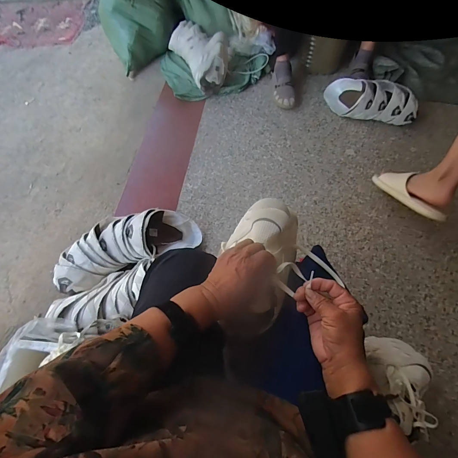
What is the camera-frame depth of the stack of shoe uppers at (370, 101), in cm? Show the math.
Edges: (323, 92), (418, 106)
Real span across the line of sight ~ 39.9 cm
Span in the image = sqrt((418 - 323)**2 + (106 - 92)**2) = 96 px
Focal length ~ 280 px
Distance = focal length * real span / span in the image = 280 * 39.9 / 96 = 116.4 cm
